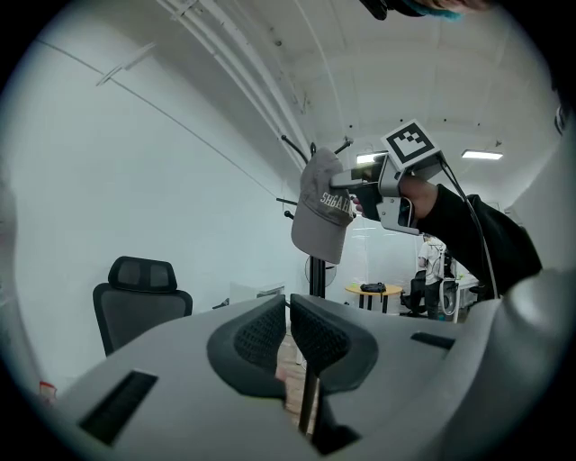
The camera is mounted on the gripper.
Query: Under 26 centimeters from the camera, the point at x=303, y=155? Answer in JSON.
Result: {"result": false}
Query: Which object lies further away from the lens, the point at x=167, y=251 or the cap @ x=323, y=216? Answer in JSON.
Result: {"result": "point at x=167, y=251"}
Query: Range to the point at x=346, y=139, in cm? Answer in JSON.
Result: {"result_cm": 176.7}
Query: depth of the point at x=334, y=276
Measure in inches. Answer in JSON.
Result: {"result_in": 116.5}
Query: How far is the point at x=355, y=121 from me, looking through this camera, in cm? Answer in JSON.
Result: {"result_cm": 220.0}
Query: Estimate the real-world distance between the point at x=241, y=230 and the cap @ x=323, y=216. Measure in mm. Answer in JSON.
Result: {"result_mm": 1293}
